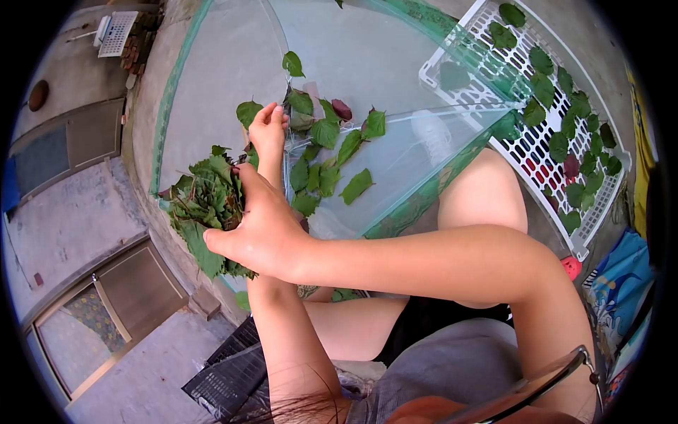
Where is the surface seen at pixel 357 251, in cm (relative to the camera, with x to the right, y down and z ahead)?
(1.7, 2.7, 16.4)

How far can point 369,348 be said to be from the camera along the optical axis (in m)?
0.46

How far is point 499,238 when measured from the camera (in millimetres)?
142

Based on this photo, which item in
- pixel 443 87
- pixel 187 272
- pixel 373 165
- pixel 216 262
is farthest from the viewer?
pixel 187 272

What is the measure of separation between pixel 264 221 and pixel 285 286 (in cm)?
19.3

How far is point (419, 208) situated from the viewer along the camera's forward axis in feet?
0.75

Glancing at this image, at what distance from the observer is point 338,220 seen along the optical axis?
13.28 inches

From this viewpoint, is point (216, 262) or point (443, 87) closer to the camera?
point (216, 262)

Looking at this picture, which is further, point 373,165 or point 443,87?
point 443,87

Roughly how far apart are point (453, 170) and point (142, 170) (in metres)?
2.65

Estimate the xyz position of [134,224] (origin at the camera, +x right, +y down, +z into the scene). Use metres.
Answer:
(-2.221, 0.086, 1.613)

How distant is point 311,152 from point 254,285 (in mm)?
298

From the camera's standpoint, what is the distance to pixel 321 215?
1.302ft

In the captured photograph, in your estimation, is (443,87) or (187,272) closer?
(443,87)

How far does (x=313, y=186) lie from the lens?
463mm

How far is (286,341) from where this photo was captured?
0.817ft

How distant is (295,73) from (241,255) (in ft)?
1.29

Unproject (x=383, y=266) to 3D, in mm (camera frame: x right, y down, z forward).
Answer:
(37, 38, 158)

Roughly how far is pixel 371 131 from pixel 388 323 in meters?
0.43

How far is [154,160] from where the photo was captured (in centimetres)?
41.9

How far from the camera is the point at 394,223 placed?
0.25 m

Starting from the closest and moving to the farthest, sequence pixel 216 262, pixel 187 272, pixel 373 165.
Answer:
1. pixel 216 262
2. pixel 373 165
3. pixel 187 272

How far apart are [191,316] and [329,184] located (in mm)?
1987
